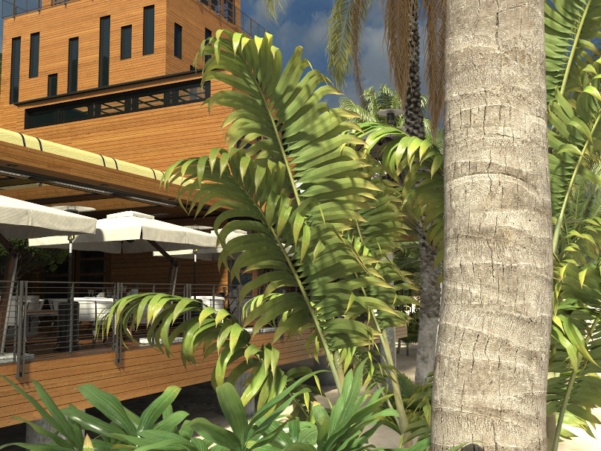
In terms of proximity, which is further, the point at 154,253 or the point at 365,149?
the point at 154,253

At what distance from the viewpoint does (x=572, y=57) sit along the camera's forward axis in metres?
4.23

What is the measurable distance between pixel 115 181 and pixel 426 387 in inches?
285

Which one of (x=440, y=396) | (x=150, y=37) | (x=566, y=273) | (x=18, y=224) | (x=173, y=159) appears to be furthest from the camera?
(x=150, y=37)

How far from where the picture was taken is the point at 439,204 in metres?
4.45

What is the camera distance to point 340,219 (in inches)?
157

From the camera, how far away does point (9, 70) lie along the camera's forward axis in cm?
3338

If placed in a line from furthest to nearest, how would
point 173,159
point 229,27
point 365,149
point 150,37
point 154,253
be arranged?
point 229,27 > point 150,37 > point 173,159 > point 154,253 > point 365,149

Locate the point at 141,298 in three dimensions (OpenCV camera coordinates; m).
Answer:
(-0.88, 0.41, 3.69)

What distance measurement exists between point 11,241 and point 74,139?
8136mm

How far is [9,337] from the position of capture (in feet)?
43.2

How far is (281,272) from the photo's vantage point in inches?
151

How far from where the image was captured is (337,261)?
3651 mm

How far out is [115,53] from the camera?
100 ft

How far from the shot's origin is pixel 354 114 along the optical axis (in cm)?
368

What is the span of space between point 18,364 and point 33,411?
2.19ft

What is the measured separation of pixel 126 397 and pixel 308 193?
7.03 meters

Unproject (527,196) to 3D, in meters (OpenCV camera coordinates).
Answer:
(0.81, -0.10, 2.35)

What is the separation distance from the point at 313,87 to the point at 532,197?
164 cm

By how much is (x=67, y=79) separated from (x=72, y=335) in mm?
25622

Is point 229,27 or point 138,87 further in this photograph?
point 229,27

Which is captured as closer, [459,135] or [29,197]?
[459,135]

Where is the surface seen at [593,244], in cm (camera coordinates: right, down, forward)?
(310, 20, 696)
